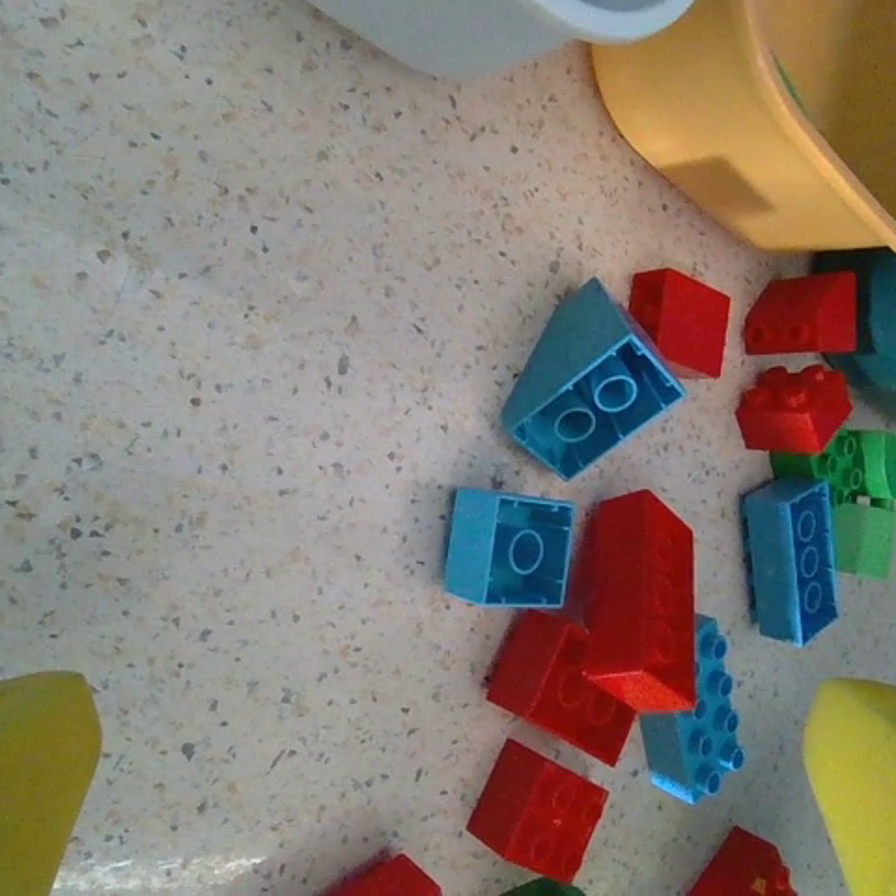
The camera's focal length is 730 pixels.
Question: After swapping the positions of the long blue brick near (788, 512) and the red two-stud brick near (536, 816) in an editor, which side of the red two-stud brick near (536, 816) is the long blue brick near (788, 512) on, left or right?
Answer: left

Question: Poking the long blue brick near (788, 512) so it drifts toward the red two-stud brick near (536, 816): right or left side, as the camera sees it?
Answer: right

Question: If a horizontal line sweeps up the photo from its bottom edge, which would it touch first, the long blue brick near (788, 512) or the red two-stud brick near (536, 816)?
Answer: the red two-stud brick

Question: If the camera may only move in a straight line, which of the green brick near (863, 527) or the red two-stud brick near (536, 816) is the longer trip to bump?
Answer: the green brick

